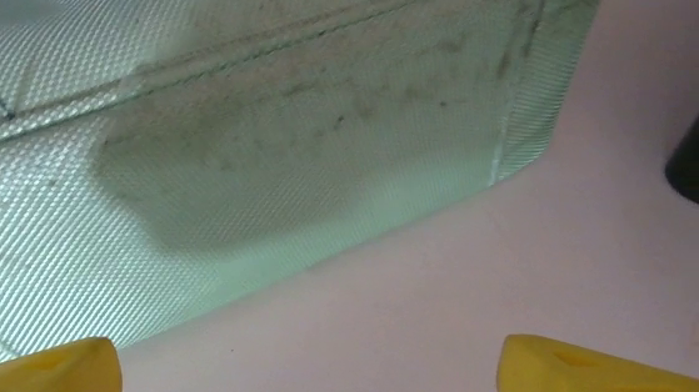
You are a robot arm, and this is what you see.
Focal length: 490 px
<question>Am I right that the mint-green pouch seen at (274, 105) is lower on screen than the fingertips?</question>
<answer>No.</answer>
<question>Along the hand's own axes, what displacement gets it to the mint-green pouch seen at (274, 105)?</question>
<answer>Left: 8 mm; up: 36 mm; forward: 42 mm.</answer>
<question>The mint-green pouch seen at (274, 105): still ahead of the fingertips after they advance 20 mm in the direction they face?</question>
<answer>Yes.</answer>
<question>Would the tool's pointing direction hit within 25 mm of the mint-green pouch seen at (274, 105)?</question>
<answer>No.</answer>
